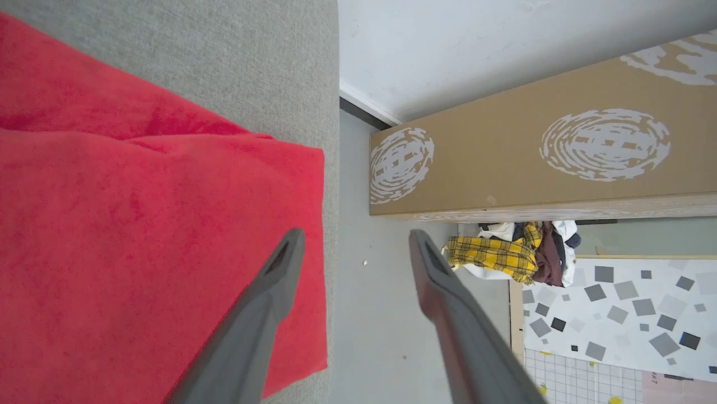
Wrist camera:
1. Out of the cardboard box near (532, 163) and the spot at (172, 108), which is closer in?
1) the spot at (172, 108)
2) the cardboard box near (532, 163)
1) the spot at (172, 108)
2. Depth check: is the spot at (423, 379) in front of the spot at (435, 87) from the camera's point of view?
1) Yes
2) No
2) No
3. Is the spot at (321, 323) or is the spot at (417, 353) the farther one from the camera?
1) the spot at (417, 353)
2) the spot at (321, 323)
1) the spot at (417, 353)
4. Distance, the cardboard box near (532, 163) to the spot at (417, 353)?
1) 71.2 cm
2) 283.0 cm
3) 141.9 cm
1) 71.2 cm
5. Quick one: depth of the spot at (139, 154)?
1) 10.9 cm
2) 21.1 cm
1) 10.9 cm
6. Work out how far the spot at (252, 357) is from the camera's viewpoint.
1) 6.2 cm
2) 3.9 cm
1) 6.2 cm
7. Tell me the distance between the spot at (172, 108) and the spot at (321, 323).
1) 7.5 cm
2) 15.3 cm
2) 15.3 cm
8. Now find how far the spot at (423, 379) is from the spot at (139, 154).
1) 67.3 cm
2) 42.5 cm
3) 106.5 cm
4) 26.9 cm
3) 106.5 cm
